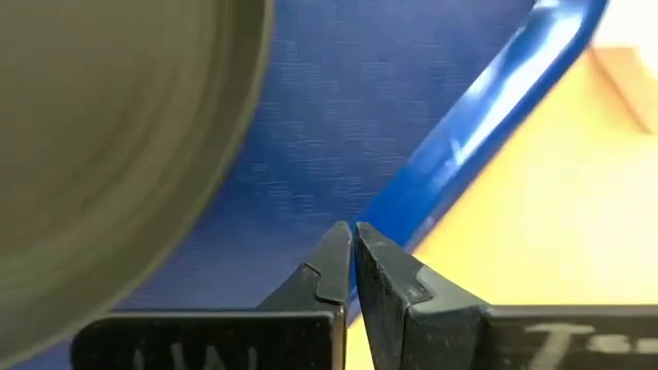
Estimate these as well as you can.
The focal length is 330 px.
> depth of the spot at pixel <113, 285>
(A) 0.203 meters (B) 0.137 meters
B
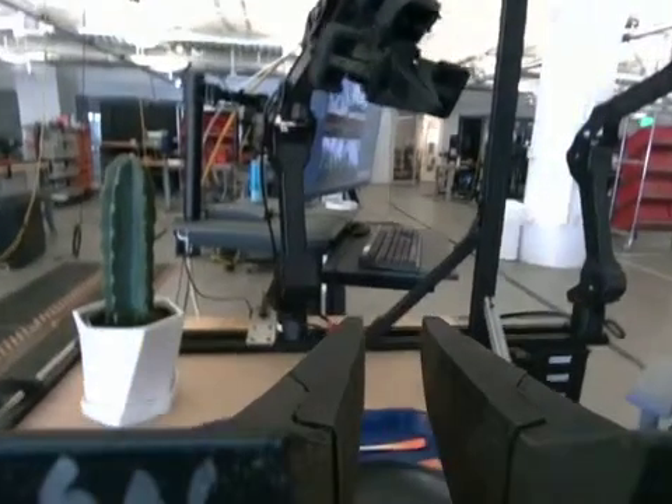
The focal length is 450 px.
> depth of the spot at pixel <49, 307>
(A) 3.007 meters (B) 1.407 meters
A
